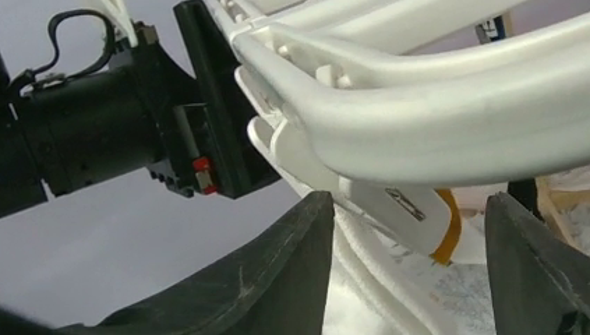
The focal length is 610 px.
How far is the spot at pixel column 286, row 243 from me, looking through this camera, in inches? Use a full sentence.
In this image, the depth of the spot at pixel column 286, row 243 is roughly 4.3 in.
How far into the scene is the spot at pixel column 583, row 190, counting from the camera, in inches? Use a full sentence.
Along the camera's viewing axis, the spot at pixel column 583, row 190 is 26.4 in out.
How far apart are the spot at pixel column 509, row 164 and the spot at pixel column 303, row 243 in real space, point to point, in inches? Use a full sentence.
The spot at pixel column 509, row 164 and the spot at pixel column 303, row 243 are 1.9 in apart.
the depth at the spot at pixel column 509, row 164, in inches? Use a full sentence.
The depth of the spot at pixel column 509, row 164 is 4.9 in.
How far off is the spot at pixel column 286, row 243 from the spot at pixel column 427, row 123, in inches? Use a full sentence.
The spot at pixel column 286, row 243 lies at a distance from the spot at pixel column 427, row 123 of about 1.6 in.
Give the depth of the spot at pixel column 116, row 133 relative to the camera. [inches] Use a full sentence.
In this image, the depth of the spot at pixel column 116, row 133 is roughly 12.7 in.
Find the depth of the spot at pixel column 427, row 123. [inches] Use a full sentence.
In this image, the depth of the spot at pixel column 427, row 123 is roughly 5.0 in.
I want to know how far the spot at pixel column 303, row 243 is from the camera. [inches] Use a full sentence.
Looking through the camera, the spot at pixel column 303, row 243 is about 4.4 in away.
